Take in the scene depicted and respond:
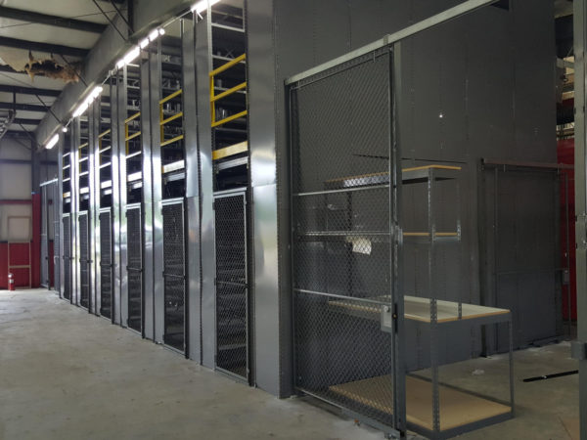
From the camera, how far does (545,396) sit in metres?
5.04

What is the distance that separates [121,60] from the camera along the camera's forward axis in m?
8.89

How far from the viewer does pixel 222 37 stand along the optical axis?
7.26 metres

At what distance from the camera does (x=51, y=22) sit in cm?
850

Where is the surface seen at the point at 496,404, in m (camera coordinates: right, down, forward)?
(1.81, 1.65, 4.52)

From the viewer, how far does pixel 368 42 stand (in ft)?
18.9

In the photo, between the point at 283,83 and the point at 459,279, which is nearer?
the point at 283,83

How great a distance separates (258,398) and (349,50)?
12.5 ft

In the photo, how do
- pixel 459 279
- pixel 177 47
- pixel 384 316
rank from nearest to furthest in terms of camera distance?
pixel 384 316 → pixel 459 279 → pixel 177 47

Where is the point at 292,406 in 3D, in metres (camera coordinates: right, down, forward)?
(-0.01, 1.78, 4.85)

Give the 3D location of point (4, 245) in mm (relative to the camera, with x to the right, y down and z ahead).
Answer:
(-9325, 836, 16344)

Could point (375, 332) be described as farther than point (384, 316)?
Yes

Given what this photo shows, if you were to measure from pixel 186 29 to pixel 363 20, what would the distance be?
8.64ft

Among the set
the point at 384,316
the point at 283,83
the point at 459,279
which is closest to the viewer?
the point at 384,316

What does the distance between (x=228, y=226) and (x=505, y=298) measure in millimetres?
3868

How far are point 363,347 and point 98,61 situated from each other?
7.46 metres

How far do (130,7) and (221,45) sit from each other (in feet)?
5.33

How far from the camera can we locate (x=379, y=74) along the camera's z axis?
566 cm

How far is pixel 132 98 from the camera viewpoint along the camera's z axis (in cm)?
1068

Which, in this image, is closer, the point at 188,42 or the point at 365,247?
the point at 365,247

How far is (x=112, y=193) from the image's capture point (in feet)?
32.1

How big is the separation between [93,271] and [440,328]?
8867mm

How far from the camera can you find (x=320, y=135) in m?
5.34
